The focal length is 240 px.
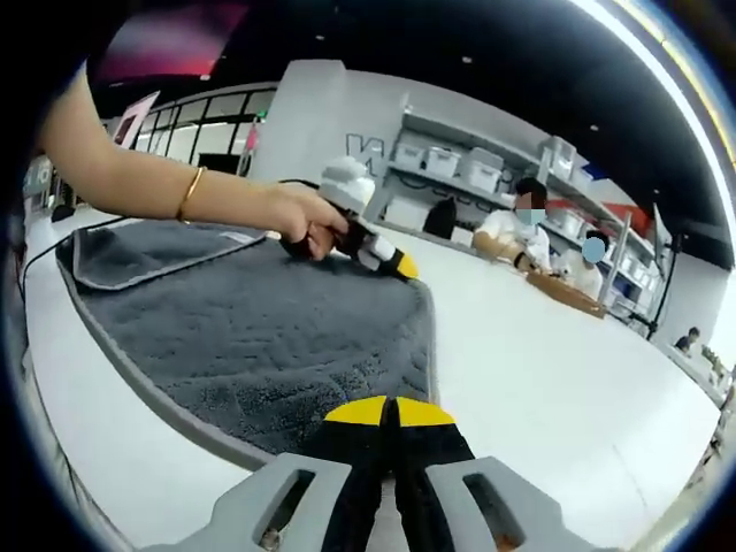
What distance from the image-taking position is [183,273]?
6.78 inches

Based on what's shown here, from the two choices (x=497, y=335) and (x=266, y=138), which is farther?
(x=266, y=138)

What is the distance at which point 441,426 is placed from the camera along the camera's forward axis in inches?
3.18

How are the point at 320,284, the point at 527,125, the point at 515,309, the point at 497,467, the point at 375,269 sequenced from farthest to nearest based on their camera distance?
the point at 527,125
the point at 515,309
the point at 375,269
the point at 320,284
the point at 497,467

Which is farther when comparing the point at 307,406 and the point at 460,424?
the point at 460,424

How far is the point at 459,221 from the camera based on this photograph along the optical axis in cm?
262.6

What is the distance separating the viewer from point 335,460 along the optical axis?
6.0cm

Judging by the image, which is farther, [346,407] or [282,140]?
[282,140]

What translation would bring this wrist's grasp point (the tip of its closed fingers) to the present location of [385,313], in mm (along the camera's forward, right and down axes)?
(91, -8, -32)

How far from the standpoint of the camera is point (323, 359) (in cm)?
13.5

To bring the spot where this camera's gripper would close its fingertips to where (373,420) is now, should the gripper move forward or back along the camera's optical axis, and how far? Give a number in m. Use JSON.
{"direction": "back", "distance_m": 0.042}

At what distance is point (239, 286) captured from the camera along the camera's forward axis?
0.616ft

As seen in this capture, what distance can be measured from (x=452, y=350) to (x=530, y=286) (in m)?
0.757

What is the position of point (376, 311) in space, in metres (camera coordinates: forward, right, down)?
(0.218, -0.005, 0.021)

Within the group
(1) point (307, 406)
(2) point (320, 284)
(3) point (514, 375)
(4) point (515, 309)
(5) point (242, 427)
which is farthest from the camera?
(4) point (515, 309)

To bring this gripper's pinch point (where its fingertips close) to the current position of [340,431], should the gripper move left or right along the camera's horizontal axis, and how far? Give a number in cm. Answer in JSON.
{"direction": "left", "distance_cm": 2.6}

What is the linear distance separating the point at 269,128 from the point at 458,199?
2.415m

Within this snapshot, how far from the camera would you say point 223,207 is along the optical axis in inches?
7.51

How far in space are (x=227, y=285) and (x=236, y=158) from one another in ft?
11.748

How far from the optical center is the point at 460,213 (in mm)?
2613

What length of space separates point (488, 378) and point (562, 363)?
0.149 m

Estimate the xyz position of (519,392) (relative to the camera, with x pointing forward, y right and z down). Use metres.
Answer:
(0.158, 0.109, 0.084)

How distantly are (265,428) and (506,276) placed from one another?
2.921 feet

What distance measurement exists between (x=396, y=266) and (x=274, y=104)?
3141mm

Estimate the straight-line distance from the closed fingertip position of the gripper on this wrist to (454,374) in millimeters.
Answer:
59

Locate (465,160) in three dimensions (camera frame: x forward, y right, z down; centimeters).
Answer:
(195.2, 77.2, -118.2)

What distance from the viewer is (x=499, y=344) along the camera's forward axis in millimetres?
237
